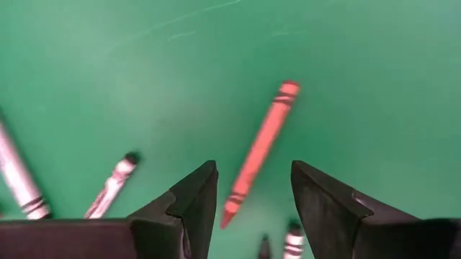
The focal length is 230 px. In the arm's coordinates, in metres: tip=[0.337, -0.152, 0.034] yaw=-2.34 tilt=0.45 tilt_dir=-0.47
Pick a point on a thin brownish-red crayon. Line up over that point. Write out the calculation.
Thin brownish-red crayon: at (260, 147)
Going straight down, the gripper lands at: (257, 167)
Error right in the image ~ 0.002 m
Error up in the image ~ 0.012 m
Image right, in the arm's axes = (cos(yaw), sin(yaw)) = (cos(-2.34), sin(-2.34)) = (-0.696, -0.718)
Image up, in the arm's axes = (-sin(yaw), cos(yaw)) = (0.718, -0.696)
Move = error right * image right + error up * image up = 0.002 * (-0.696, -0.718) + 0.012 * (0.718, -0.696) = (0.007, -0.010) m
New position = tip + move = (0.337, -0.152) + (0.007, -0.010) = (0.344, -0.162) m
Length of the move = sqrt(0.007**2 + (-0.010)**2) = 0.012 m
Lined up to begin with (within 0.02 m)? 0.012 < 0.02, so yes
